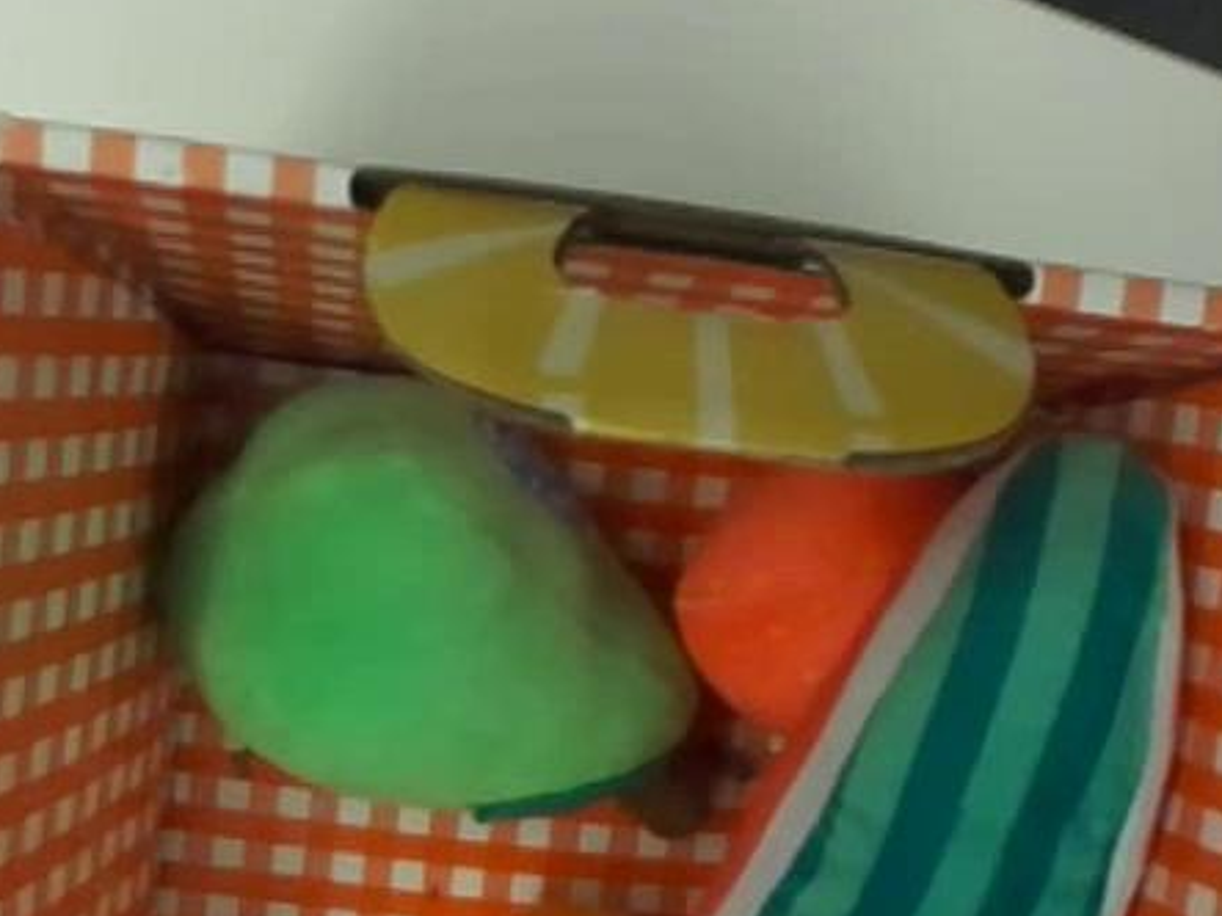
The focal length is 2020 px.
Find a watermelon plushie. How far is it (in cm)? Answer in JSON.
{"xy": [966, 782], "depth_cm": 26.7}
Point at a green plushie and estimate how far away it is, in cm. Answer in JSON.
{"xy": [417, 608], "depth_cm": 28.8}
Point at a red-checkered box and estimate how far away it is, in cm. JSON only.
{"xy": [23, 688], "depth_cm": 27.8}
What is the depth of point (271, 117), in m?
0.334
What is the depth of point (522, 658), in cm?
29.7
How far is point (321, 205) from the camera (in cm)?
24.5
